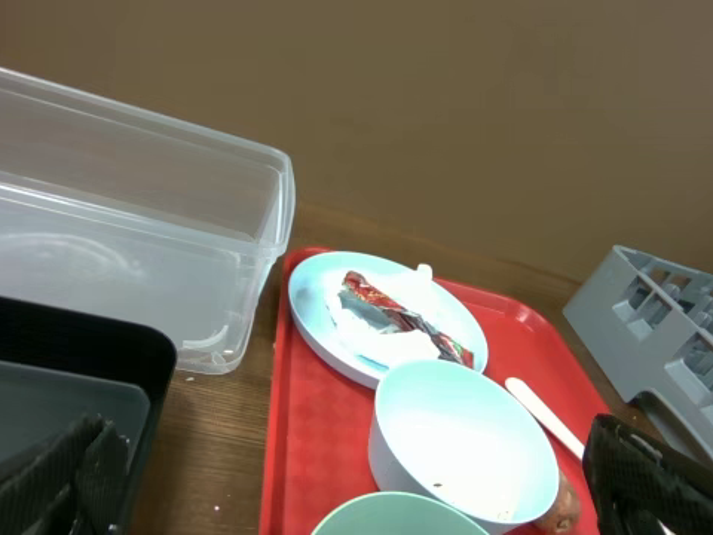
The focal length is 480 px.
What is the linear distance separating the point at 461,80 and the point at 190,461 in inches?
18.61

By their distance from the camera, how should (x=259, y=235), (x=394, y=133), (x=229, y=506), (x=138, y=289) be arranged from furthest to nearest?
(x=394, y=133), (x=259, y=235), (x=138, y=289), (x=229, y=506)

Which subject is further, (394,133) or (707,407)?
(394,133)

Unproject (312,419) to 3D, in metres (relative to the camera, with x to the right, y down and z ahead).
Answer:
(-0.029, 0.101, 0.320)

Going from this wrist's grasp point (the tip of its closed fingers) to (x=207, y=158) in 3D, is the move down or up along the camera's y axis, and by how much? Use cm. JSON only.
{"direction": "up", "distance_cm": 12.7}

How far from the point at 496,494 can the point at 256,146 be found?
321mm

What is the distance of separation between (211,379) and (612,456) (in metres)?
0.278

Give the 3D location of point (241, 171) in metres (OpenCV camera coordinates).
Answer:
(-0.100, -0.083, 0.418)

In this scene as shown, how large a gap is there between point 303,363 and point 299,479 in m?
0.097

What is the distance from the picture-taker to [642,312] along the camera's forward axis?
48.9 cm

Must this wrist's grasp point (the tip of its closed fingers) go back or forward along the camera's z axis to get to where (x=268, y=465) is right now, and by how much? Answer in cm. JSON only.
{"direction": "forward", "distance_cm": 17.4}

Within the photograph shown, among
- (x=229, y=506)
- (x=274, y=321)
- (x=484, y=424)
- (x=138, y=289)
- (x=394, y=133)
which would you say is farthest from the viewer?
(x=394, y=133)

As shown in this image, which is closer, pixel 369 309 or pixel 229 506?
pixel 229 506

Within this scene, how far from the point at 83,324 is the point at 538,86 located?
51.9 centimetres

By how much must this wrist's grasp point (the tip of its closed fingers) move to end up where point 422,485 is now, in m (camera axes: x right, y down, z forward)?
(0.035, 0.076, 0.148)

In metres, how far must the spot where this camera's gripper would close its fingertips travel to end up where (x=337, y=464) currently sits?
0.221

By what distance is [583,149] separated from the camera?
0.595m

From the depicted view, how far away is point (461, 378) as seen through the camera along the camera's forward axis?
0.336 metres

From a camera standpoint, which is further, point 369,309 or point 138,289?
point 369,309

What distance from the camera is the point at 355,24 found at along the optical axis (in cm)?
50.8

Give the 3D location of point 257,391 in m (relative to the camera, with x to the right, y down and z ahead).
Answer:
(-0.067, 0.084, 0.326)

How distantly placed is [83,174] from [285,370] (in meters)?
0.242

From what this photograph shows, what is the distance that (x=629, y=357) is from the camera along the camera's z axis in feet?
1.591

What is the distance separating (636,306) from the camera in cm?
50.1

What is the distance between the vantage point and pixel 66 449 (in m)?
0.078

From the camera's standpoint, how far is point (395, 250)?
22.92 inches

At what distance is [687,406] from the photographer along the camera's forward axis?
16.29 inches
